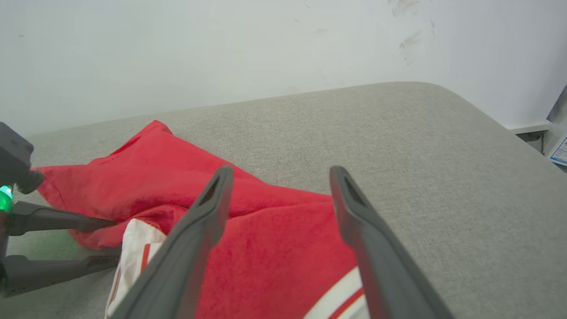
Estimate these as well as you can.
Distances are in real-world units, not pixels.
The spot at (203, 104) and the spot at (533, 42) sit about 84 cm from each other.
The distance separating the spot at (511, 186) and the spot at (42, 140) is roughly 70 cm.
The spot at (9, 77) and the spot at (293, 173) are 75 cm apart.
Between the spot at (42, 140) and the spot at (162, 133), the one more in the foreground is the spot at (162, 133).
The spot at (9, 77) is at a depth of 53 cm.
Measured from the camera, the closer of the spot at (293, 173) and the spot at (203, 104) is the spot at (293, 173).
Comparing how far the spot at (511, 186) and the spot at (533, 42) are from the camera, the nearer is the spot at (511, 186).
